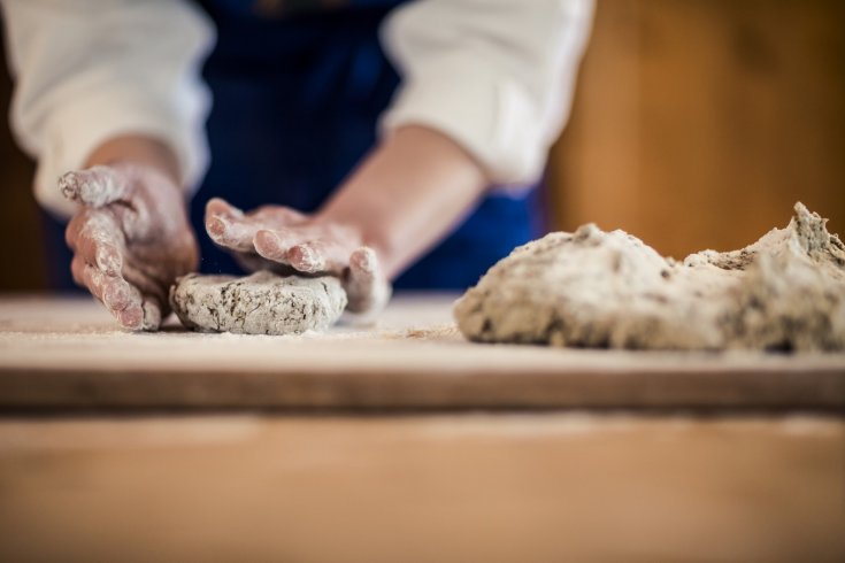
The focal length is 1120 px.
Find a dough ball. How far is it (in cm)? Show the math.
Position in the image: (258, 303)
Edge pixels: (170, 301), (345, 303)
Apparent span = √((345 - 170)² + (303 - 301)²) = 175 px
Actual span ≈ 11.0 cm
Distance = focal length × actual span / apparent span = 1120 × 11.0 / 175 = 70.4 cm
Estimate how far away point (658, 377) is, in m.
0.54
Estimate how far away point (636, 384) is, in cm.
53.6
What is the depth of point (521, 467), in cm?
52.8
